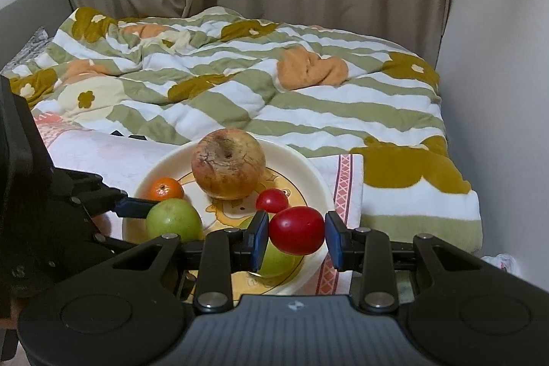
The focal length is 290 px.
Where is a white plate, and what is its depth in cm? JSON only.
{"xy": [291, 172], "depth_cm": 30.5}
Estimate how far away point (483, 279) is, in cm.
5.6
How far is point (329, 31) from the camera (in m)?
1.109
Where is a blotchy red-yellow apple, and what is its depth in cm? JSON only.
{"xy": [228, 162], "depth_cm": 25.3}
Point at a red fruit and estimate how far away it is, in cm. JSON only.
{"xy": [296, 229], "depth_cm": 13.9}
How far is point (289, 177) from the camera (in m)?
0.307
